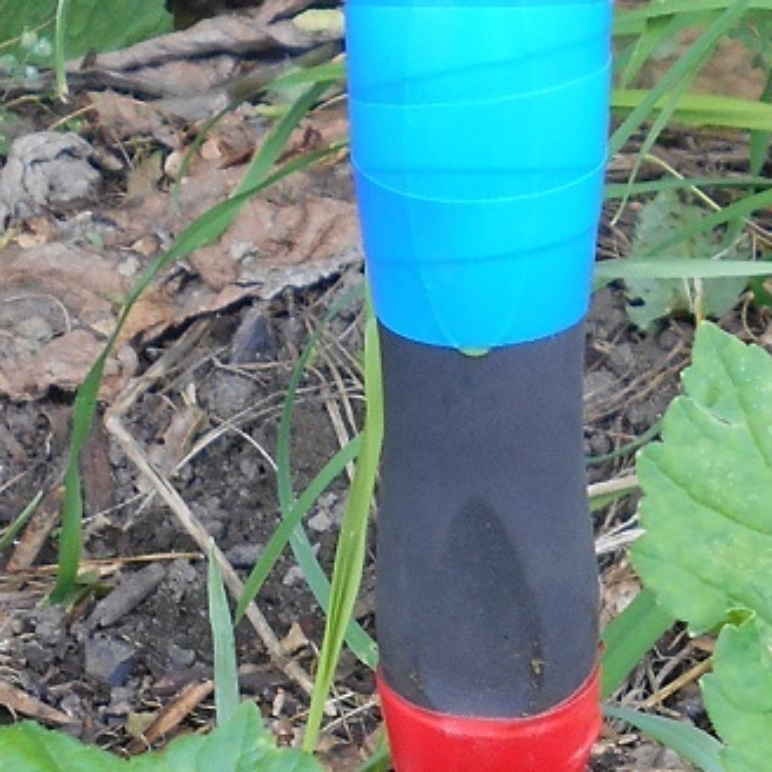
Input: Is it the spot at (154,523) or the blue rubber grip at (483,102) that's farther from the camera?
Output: spot at (154,523)
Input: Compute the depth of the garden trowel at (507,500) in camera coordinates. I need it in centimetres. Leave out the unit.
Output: 37.6
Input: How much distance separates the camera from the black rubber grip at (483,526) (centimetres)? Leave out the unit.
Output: 37.6
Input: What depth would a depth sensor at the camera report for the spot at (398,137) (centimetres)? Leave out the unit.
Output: 34.7
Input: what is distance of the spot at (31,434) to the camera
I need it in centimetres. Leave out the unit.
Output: 51.0
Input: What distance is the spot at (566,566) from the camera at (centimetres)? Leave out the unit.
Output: 38.3
